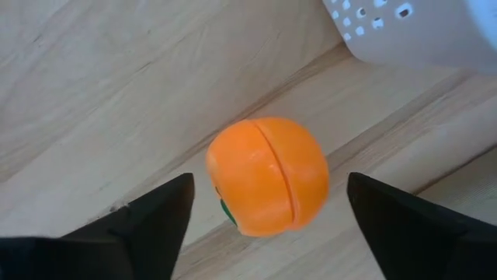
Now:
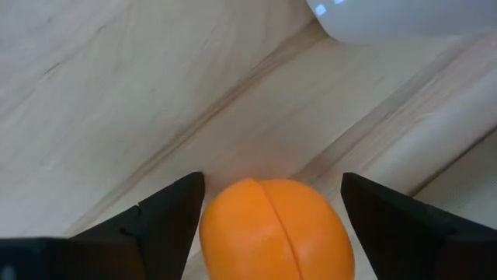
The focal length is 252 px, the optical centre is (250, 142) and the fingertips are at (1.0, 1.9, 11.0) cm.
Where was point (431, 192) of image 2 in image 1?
[435, 191]
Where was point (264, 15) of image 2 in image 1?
[304, 37]
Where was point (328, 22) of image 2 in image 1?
[352, 46]
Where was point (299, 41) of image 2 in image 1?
[328, 58]
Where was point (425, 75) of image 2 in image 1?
[432, 94]
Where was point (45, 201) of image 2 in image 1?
[123, 165]
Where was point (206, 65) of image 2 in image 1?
[255, 71]
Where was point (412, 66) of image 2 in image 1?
[421, 86]
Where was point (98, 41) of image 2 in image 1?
[178, 48]
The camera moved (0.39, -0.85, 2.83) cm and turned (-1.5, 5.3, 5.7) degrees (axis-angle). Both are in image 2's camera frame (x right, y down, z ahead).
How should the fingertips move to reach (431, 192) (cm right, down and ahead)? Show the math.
Same point in image 1: (435, 191)
Lens distortion: small
With the camera's turn undone = (435, 191) rotated by (1.5, -5.3, -5.7) degrees = (404, 165)
Disparity in x = 404 - 431 = -27 px
Pixels from centre = 404 - 250 = 154 px
Depth = (focal length · move right - pixels from centre · move ahead) / disparity = (252 · 0.39 - 154 · 2.83) / (-27) = (98.28 - 435.82) / (-27) = -337.54 / (-27) = 12.5 cm
Right of the camera = (x - centre x) · depth / focal length = (431 - 250) · 12.5 / 252 = 9.0 cm
Down from the camera = (y - centre y) · depth / focal length = (192 - 142) · 12.5 / 252 = 2.5 cm
From the fingertips = (right, down, depth) - fingertips = (9.0, 2.5, 12.5) - (1.0, 1.9, 11.0) = (8.0, 0.6, 1.5) cm
Would the fingertips close on that exact spot? no
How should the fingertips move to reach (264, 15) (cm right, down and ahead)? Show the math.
Same point in image 1: (304, 37)
Lens distortion: small
With the camera's turn undone = (304, 37) rotated by (1.5, -5.3, -5.7) degrees = (270, 27)
Disparity in y = 27 - 15 = 12 px
Pixels from centre = 27 - 142 = -115 px
Depth = (focal length · move down - pixels from centre · move ahead) / disparity = (252 · (-0.85) - (-115) · 2.83) / 12 = (-214.2 - (-325.45)) / 12 = 111.25 / 12 = 9.3 cm
Right of the camera = (x - centre x) · depth / focal length = (264 - 250) · 9.3 / 252 = 0.5 cm
Down from the camera = (y - centre y) · depth / focal length = (15 - 142) · 9.3 / 252 = -4.7 cm
From the fingertips = (right, down, depth) - fingertips = (0.5, -4.7, 9.3) - (1.0, 1.9, 11.0) = (-0.5, -6.6, -1.7) cm
Would the fingertips close on that exact spot? no
